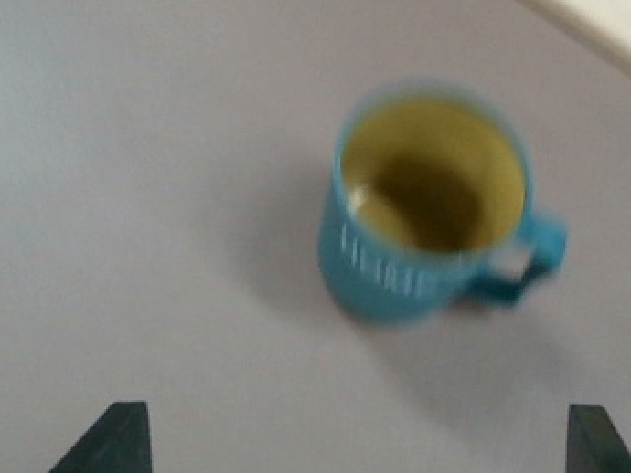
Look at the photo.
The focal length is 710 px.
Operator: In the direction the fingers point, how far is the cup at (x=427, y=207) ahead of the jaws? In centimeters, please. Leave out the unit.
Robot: 20.8
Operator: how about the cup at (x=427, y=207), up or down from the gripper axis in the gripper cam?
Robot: up
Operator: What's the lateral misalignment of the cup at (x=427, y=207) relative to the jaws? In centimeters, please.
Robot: right by 2.3
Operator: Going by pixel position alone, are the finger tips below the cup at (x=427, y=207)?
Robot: yes
